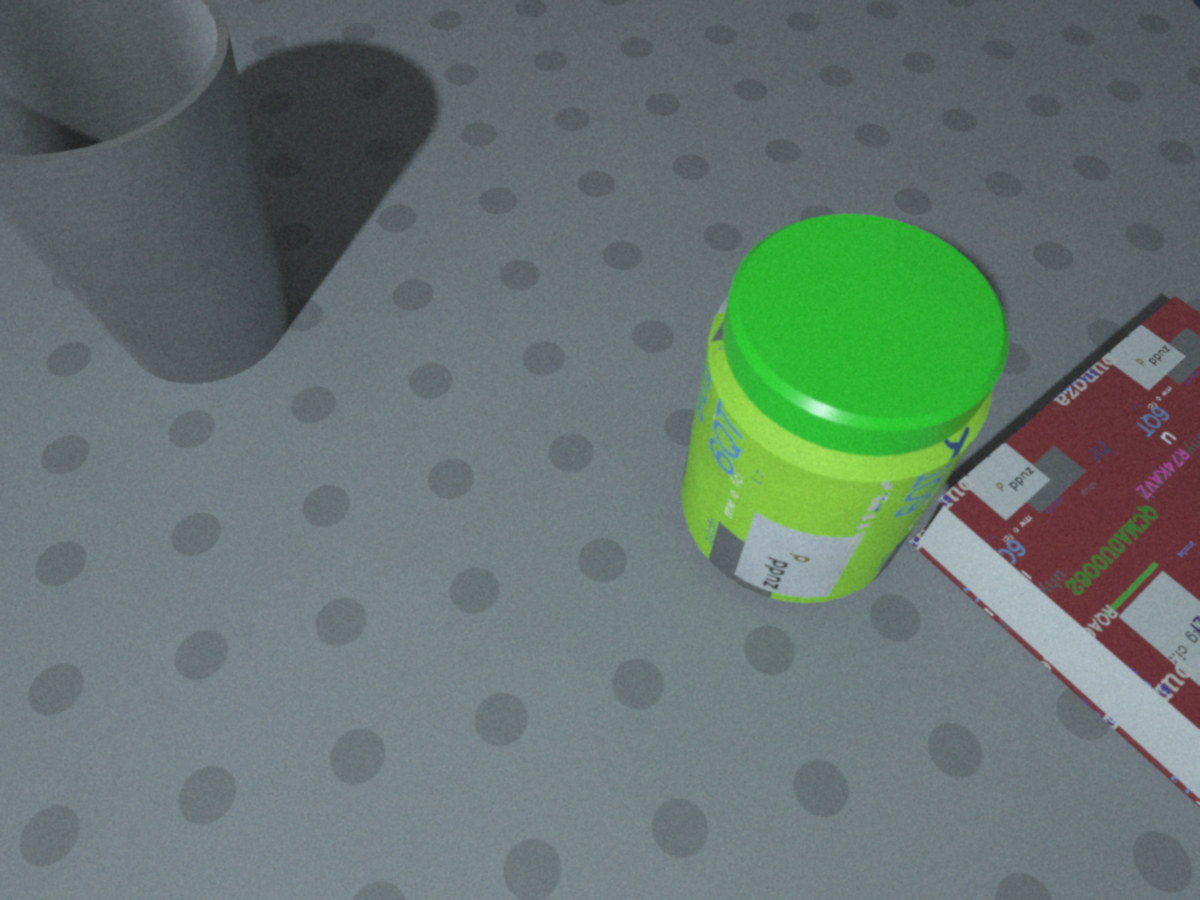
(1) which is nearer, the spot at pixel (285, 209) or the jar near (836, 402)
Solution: The jar near (836, 402)
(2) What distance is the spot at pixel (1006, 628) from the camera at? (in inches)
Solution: 11.2 in
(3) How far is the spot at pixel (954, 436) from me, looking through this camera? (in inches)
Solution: 8.7 in
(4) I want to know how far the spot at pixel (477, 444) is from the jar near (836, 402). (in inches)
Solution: 5.8 in
